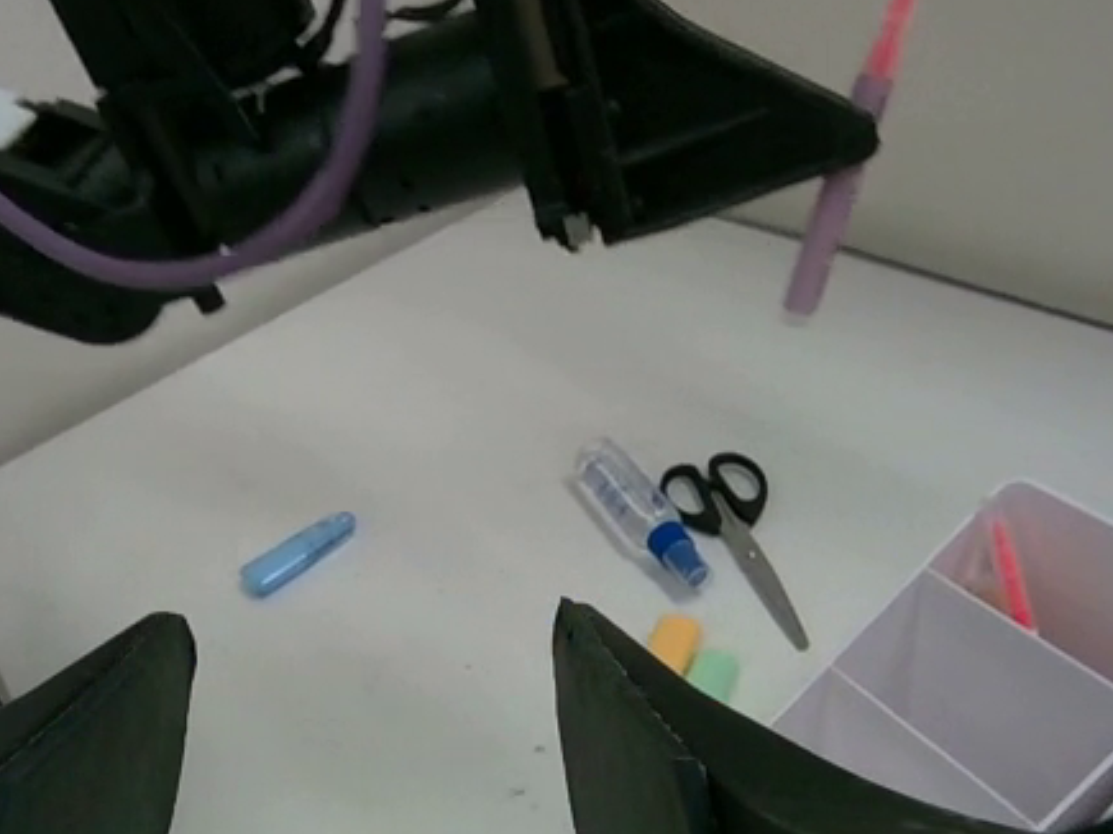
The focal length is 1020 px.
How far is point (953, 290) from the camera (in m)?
0.736
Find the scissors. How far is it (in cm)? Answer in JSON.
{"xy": [722, 515], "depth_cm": 60.4}
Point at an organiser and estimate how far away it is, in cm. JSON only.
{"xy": [1081, 720], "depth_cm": 35.8}
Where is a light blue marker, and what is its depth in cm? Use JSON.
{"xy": [313, 543], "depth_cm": 65.7}
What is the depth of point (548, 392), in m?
0.748
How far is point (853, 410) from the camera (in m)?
0.658
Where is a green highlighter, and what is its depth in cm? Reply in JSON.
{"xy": [717, 668], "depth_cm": 51.9}
